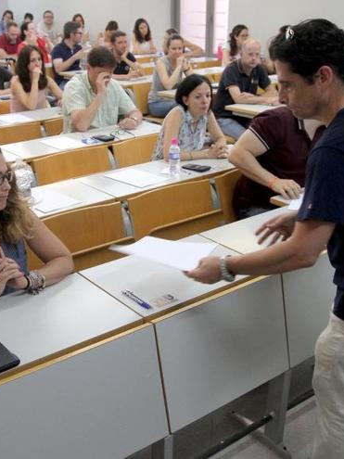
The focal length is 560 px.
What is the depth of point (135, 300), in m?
1.82
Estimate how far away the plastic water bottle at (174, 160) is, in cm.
325.2
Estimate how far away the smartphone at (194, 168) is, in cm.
326.4
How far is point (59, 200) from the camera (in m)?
2.82
